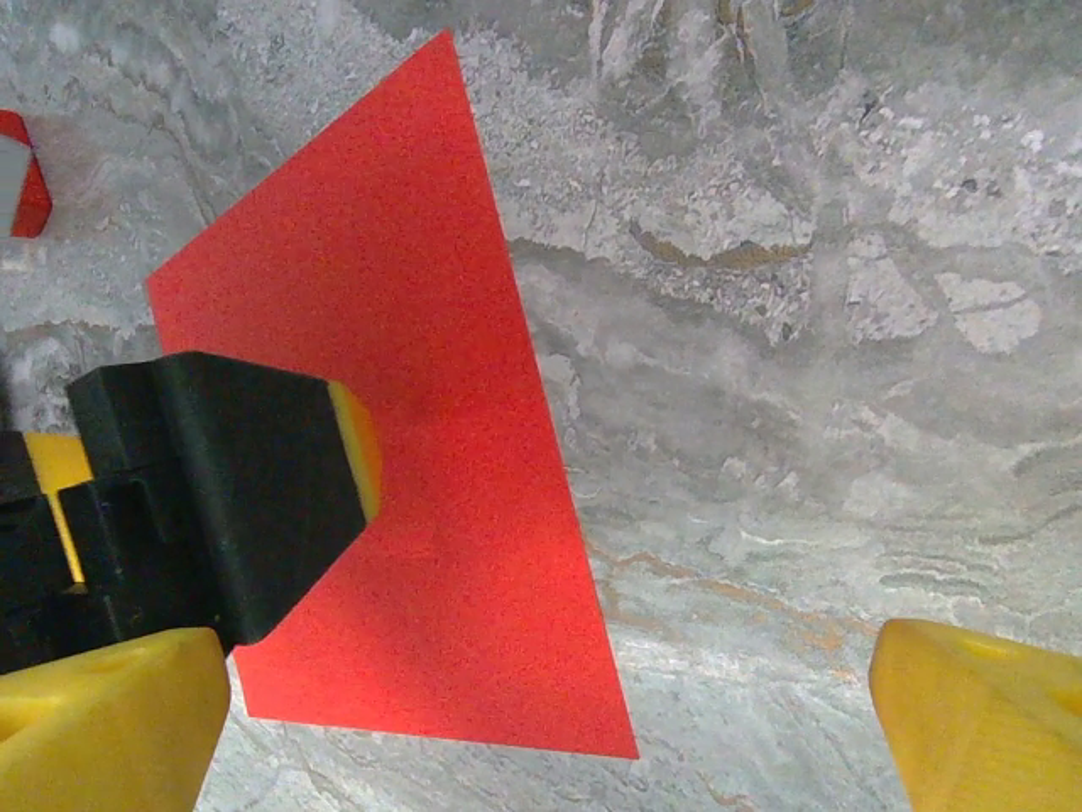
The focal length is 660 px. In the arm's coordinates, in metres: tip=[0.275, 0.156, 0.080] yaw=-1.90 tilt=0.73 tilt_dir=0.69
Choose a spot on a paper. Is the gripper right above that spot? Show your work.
Paper: pixel (359, 271)
Where the gripper would land: (728, 543)
Error right in the picture: about -0.117 m
Error up in the picture: about 0.069 m
Picture right, in the arm's axes = (cos(yaw), sin(yaw)) = (cos(-1.90), sin(-1.90)) = (-0.323, -0.946)
Picture up, in the arm's axes = (-sin(yaw), cos(yaw)) = (0.946, -0.323)
Move = error right * picture right + error up * picture up = -0.117 * (-0.323, -0.946) + 0.069 * (0.946, -0.323) = (0.103, 0.088) m
Target = tip + move = (0.275, 0.156) + (0.103, 0.088) = (0.378, 0.244) m
Distance to move = sqrt(0.103^2 + 0.088^2) = 0.135 m
Lined up (within 0.02 m)? 0.135 >= 0.02, so no
